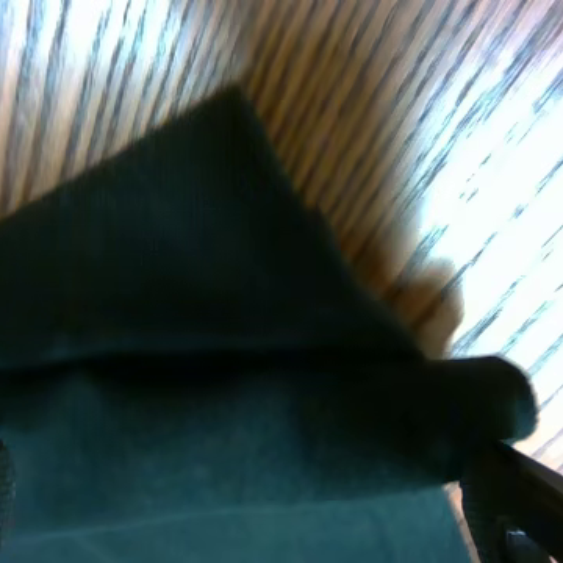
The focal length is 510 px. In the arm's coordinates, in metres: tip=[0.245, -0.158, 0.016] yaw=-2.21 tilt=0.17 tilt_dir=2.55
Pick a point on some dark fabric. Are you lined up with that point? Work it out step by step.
Dark fabric: pixel (149, 333)
Going straight down, the gripper lands at: (235, 439)
Error right in the image ≈ -0.017 m
Error up in the image ≈ 0.015 m
Image right, in the arm's axes = (cos(yaw), sin(yaw)) = (cos(-2.21), sin(-2.21)) = (-0.597, -0.803)
Image up, in the arm's axes = (-sin(yaw), cos(yaw)) = (0.803, -0.597)
Move = error right × image right + error up × image up = -0.017 × (-0.597, -0.803) + 0.015 × (0.803, -0.597) = (0.022, 0.005) m
Goal = tip + move = (0.245, -0.158) + (0.022, 0.005) = (0.267, -0.153) m
Length of the move = √(0.022² + 0.005²) = 0.023 m
Lined up (within 0.02 m)? 0.023 ≥ 0.02, so no
